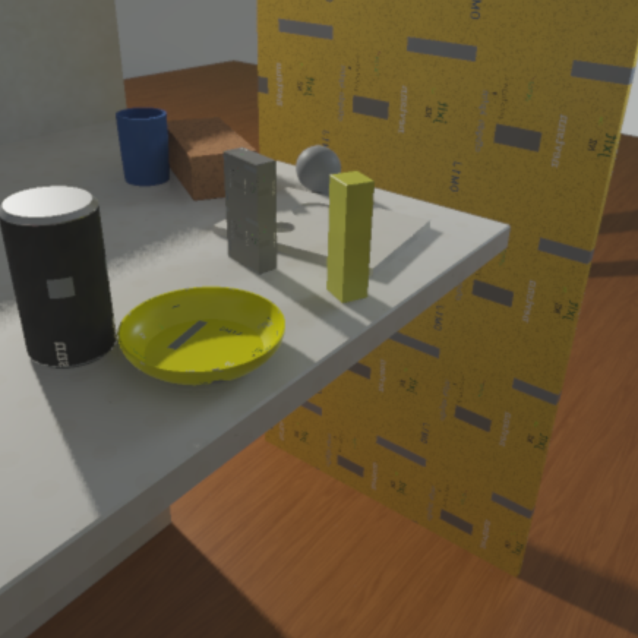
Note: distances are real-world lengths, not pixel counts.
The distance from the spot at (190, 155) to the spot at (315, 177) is 14.9 centimetres.
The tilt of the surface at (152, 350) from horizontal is 2°.
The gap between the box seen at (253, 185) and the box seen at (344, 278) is 6.4 centimetres.
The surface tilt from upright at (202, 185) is 0°.
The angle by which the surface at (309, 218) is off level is 4°.
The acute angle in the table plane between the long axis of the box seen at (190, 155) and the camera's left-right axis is 67°.
